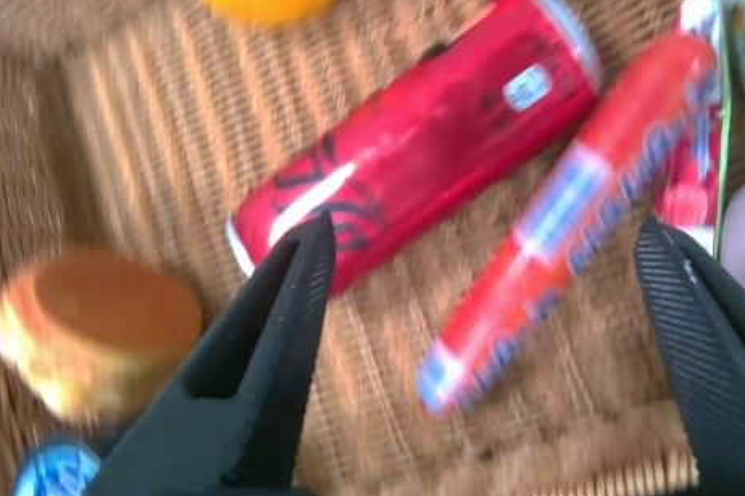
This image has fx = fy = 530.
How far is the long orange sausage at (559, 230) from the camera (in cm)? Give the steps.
Real span ~ 16.9 cm
Opposite edges: (427, 410), (700, 40)
Span in the image = sqrt((700 - 427)**2 + (410 - 40)**2) = 460 px
Depth = focal length * real span / span in the image = 530 * 16.9 / 460 = 19.5 cm
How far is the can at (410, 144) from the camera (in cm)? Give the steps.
Real span ~ 5.3 cm
Opposite edges: (372, 96), (459, 206)
Span in the image = sqrt((459 - 372)**2 + (206 - 96)**2) = 140 px
Depth = focal length * real span / span in the image = 530 * 5.3 / 140 = 20.1 cm
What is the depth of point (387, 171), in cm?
19.2
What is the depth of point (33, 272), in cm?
21.9
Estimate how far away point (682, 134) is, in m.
0.183
